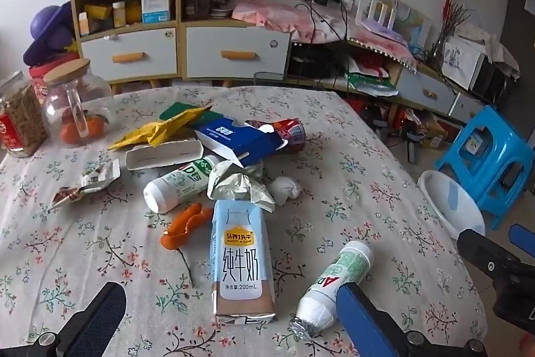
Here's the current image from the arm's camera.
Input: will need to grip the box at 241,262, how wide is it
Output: 53 mm
